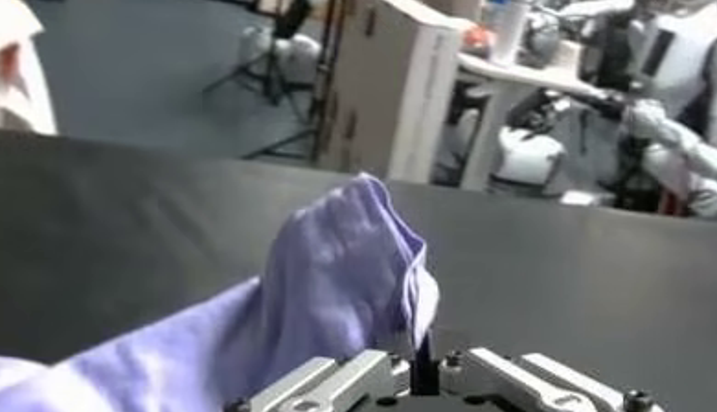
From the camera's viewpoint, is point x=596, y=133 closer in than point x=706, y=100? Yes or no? no
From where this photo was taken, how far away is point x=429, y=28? 1.32 metres
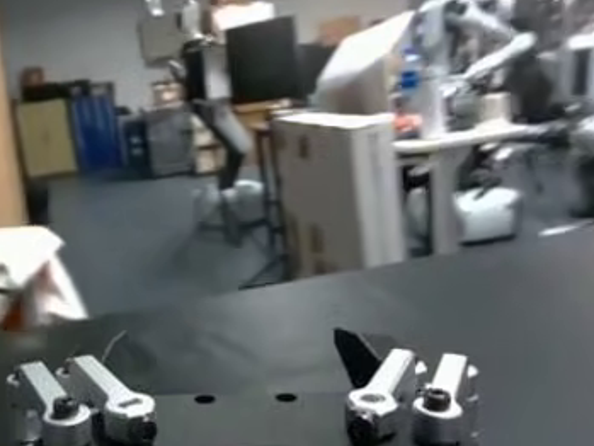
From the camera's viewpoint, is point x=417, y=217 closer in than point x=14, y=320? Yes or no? no
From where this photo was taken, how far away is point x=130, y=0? 6.44 metres
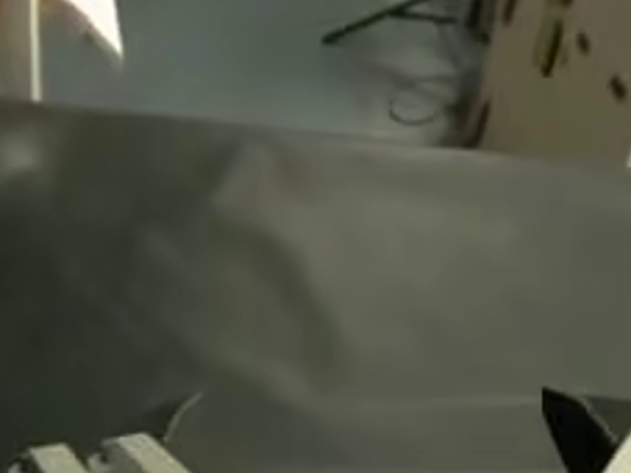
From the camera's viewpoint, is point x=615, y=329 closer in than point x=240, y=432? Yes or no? no
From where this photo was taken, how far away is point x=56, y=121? 0.42 metres
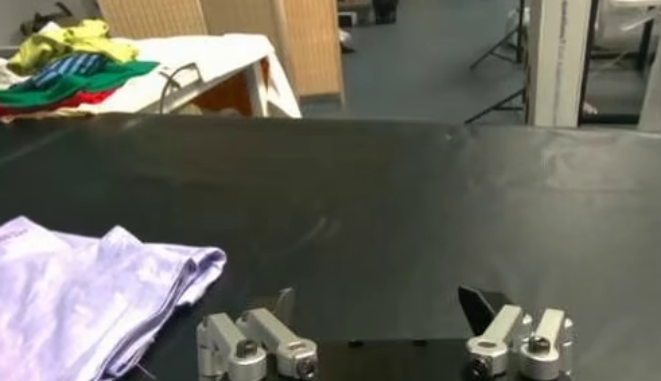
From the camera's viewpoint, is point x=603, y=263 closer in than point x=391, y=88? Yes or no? yes
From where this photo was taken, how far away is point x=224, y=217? 0.49 metres
